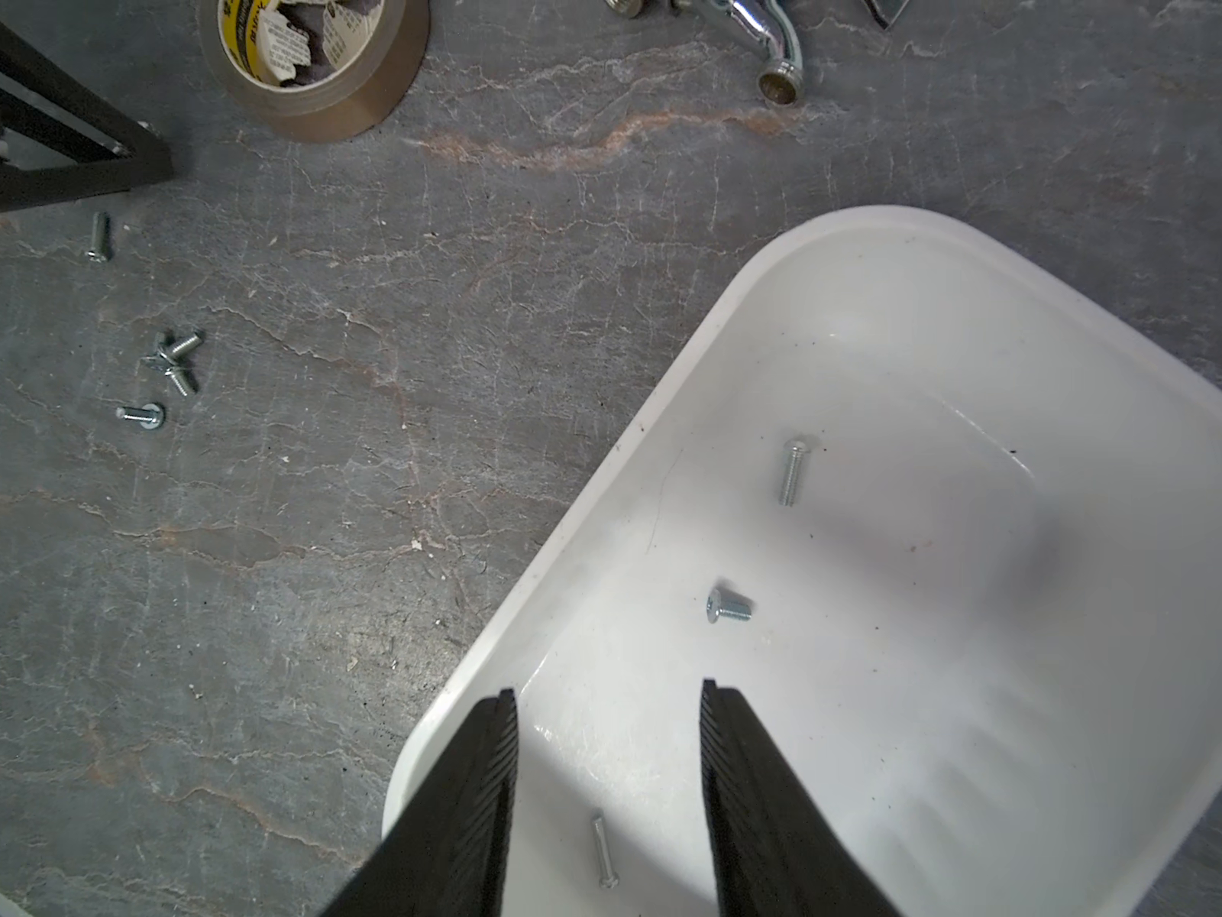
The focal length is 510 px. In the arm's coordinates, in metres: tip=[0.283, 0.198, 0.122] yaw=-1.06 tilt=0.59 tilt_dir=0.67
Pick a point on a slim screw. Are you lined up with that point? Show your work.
Slim screw: at (723, 603)
Going straight down, the gripper lands at: (642, 617)
Offset right in the image ≈ 0.032 m
Offset up in the image ≈ 0.005 m
Image right, in the arm's axes = (cos(yaw), sin(yaw)) = (cos(-1.06), sin(-1.06)) = (0.489, -0.872)
Image up, in the arm's axes = (-sin(yaw), cos(yaw)) = (0.872, 0.489)
Move = offset right × image right + offset up × image up = 0.032 × (0.489, -0.872) + 0.005 × (0.872, 0.489) = (0.020, -0.025) m
Target = tip + move = (0.283, 0.198) + (0.020, -0.025) = (0.303, 0.173) m
Length of the move = √(0.020² + (-0.025)²) = 0.032 m
Lined up (within 0.02 m)? 0.032 ≥ 0.02, so no
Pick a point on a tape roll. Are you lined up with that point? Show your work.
Tape roll: at (316, 112)
Going straight down, the gripper lands at: (642, 617)
Offset right in the image ≈ -0.139 m
Offset up in the image ≈ 0.197 m
Image right, in the arm's axes = (cos(yaw), sin(yaw)) = (cos(-1.06), sin(-1.06)) = (0.489, -0.872)
Image up, in the arm's axes = (-sin(yaw), cos(yaw)) = (0.872, 0.489)
Move = offset right × image right + offset up × image up = -0.139 × (0.489, -0.872) + 0.197 × (0.872, 0.489) = (0.104, 0.218) m
Target = tip + move = (0.283, 0.198) + (0.104, 0.218) = (0.387, 0.416) m
Length of the move = √(0.104² + 0.218²) = 0.242 m
Lined up (within 0.02 m)? 0.242 ≥ 0.02, so no
